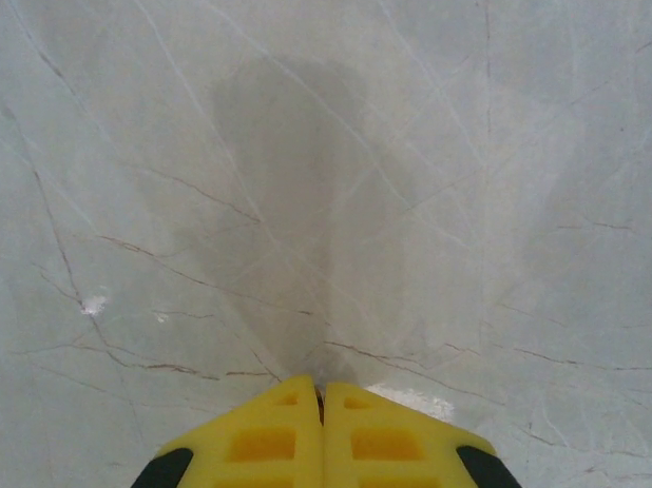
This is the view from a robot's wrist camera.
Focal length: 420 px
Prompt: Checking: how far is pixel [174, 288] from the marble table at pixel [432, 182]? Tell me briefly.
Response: I'd say 2.3 inches.

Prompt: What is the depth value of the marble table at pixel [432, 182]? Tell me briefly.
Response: 3.5 inches, roughly.

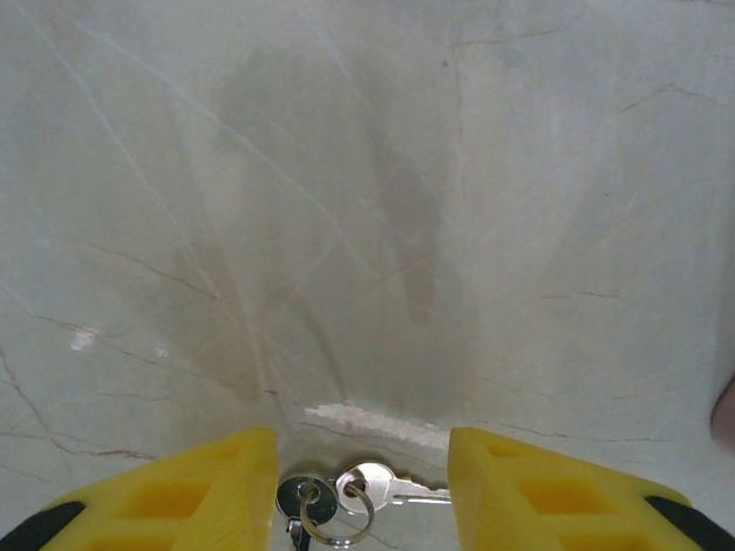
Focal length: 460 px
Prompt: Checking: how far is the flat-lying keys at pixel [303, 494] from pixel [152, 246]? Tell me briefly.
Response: I'd say 2.5 inches.

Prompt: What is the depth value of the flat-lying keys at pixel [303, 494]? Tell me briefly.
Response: 4.0 inches, roughly.

